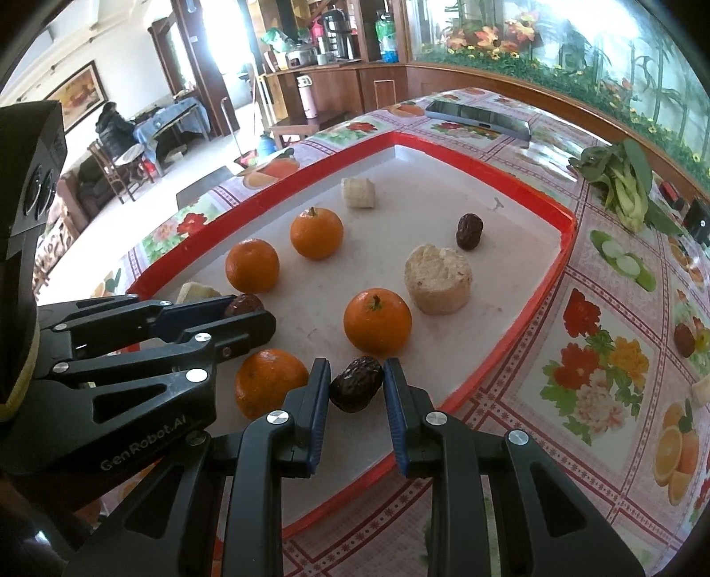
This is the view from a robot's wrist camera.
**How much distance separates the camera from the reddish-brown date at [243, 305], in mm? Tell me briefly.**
The camera is separated from the reddish-brown date at [243, 305] by 138 millimetres.

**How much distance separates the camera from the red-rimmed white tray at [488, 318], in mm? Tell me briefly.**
The camera is separated from the red-rimmed white tray at [488, 318] by 142 millimetres.

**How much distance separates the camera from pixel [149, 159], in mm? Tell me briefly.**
The camera is separated from pixel [149, 159] by 2279 millimetres.

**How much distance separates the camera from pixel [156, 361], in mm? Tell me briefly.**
The camera is separated from pixel [156, 361] by 74 millimetres.

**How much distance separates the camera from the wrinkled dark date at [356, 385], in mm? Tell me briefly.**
The camera is separated from the wrinkled dark date at [356, 385] by 110 millimetres.

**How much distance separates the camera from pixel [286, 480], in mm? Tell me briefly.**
The camera is separated from pixel [286, 480] by 106 millimetres.

